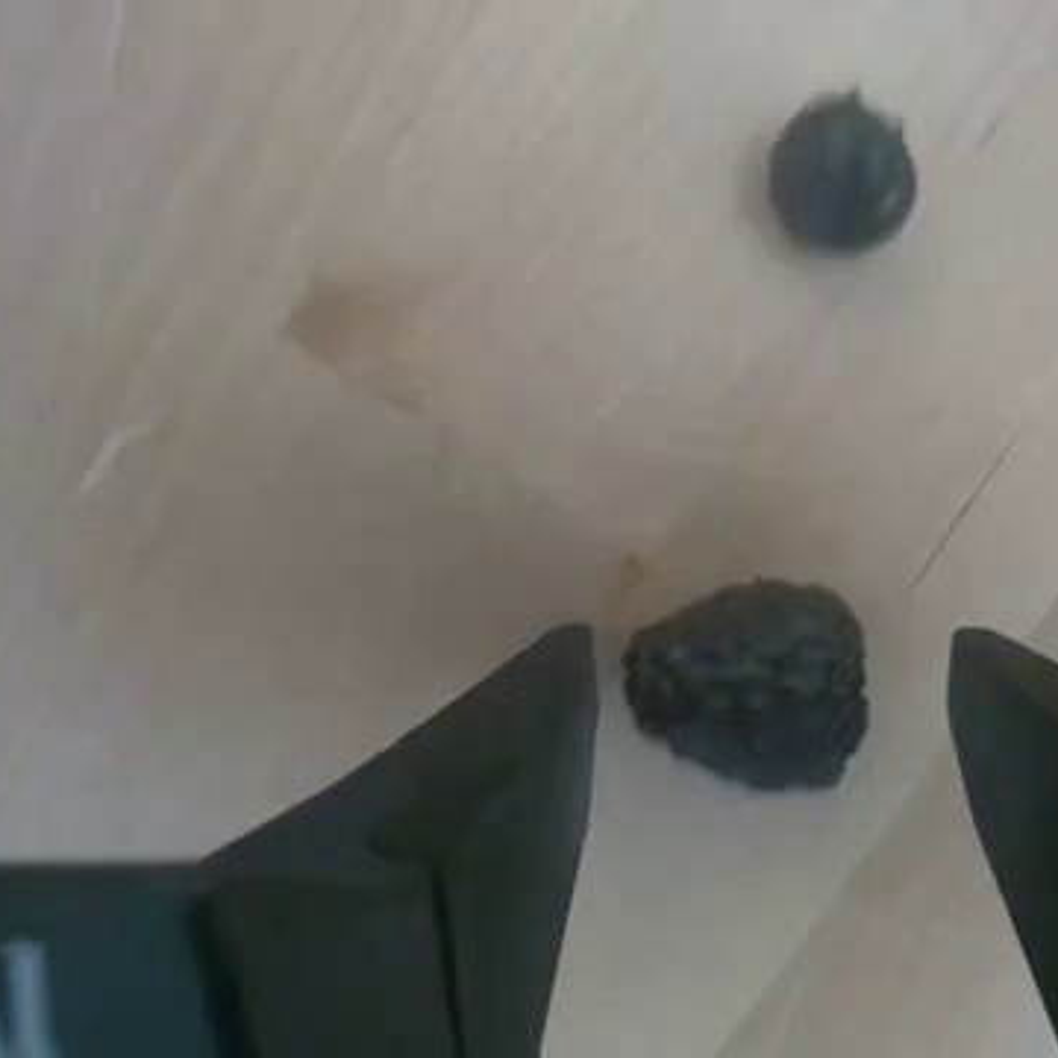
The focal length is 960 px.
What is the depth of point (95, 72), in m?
0.091
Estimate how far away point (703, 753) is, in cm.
10.9
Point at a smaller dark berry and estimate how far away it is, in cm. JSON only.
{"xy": [841, 171], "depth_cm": 10.2}
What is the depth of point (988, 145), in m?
0.110
